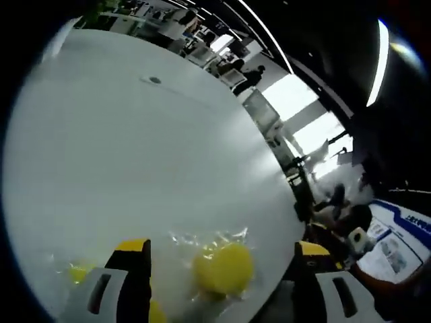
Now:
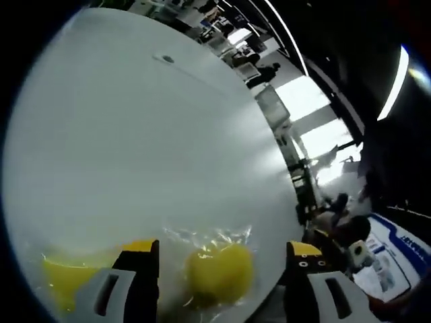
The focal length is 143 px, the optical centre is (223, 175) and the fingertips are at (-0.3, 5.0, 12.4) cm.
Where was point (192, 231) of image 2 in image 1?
[193, 234]
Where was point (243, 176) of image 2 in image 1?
[238, 182]
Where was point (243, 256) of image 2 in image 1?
[242, 254]
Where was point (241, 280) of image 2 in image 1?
[243, 276]
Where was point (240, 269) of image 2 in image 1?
[240, 266]
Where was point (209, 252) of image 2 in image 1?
[211, 251]
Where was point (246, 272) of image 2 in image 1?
[246, 268]
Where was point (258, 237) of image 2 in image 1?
[256, 237]
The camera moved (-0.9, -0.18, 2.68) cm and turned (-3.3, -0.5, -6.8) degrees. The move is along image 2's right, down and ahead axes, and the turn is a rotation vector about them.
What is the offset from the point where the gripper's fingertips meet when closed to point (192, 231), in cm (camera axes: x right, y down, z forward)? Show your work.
Match in image 1: (193, 234)
Lens distortion: too large to triangulate
Depth: about 16.3 cm
Right of the camera: about -3.8 cm
Down from the camera: about 6.8 cm
Offset = (right, down, depth) - fingertips = (-3.8, 6.8, 16.3) - (-0.3, 5.0, 12.4) = (-3.5, 1.8, 3.9) cm
Would closing now pinch that exact spot? no
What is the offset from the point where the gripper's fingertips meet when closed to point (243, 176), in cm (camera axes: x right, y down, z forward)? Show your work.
Match in image 1: (238, 182)
Lens distortion: small
Without the rotation = (238, 182) rotated by (3.3, 0.5, 6.8) degrees = (239, 176)
Parallax in x = 239 - 243 = -4 px, too small to triangulate
Depth: about 30.9 cm
Right of the camera = (x - centre x) * depth / focal length = (243 - 223) * 30.9 / 143 = 4.3 cm
Down from the camera = (y - centre y) * depth / focal length = (176 - 175) * 30.9 / 143 = 0.2 cm
Offset = (right, down, depth) - fingertips = (4.3, 0.2, 30.9) - (-0.3, 5.0, 12.4) = (4.6, -4.8, 18.5) cm
Would closing now pinch that exact spot? no
